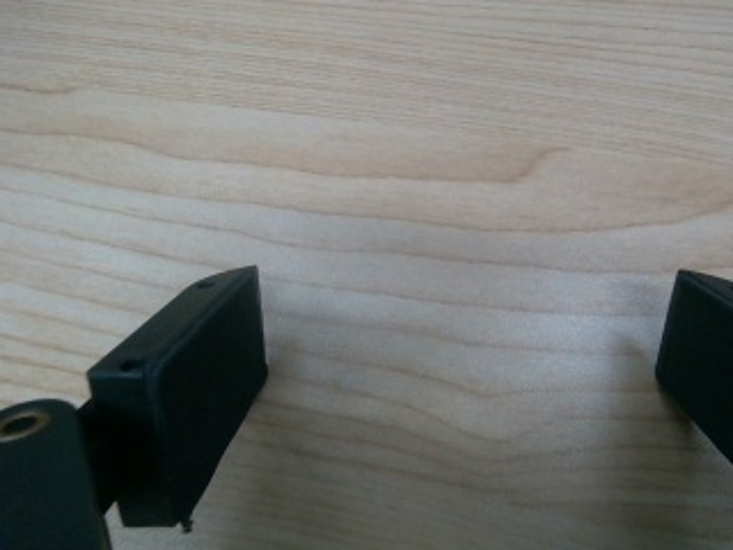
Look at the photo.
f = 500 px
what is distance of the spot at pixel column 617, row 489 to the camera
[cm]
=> The spot at pixel column 617, row 489 has a depth from the camera of 11.6 cm.
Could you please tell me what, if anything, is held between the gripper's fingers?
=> The gripper isn't holding anything between its fingers.
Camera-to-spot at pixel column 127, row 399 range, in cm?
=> The range from the camera to the spot at pixel column 127, row 399 is 6.8 cm.
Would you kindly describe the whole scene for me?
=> Two black gripper fingers reach in from the lower left and the right, with an open gap between them. Beneath them is a pale wooden surface with wavy grain lines, and no other objects are in view.
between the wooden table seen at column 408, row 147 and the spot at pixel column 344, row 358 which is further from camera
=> Of the wooden table seen at column 408, row 147 and the spot at pixel column 344, row 358, the one farther from the camera is the wooden table seen at column 408, row 147.
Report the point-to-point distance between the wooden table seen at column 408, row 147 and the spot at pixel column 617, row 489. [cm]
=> The wooden table seen at column 408, row 147 and the spot at pixel column 617, row 489 are 11.1 cm apart.
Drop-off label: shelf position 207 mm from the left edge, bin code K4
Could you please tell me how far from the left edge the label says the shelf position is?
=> The label gives the shelf position as 207 mm from the left edge.
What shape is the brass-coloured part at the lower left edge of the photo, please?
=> A round ring
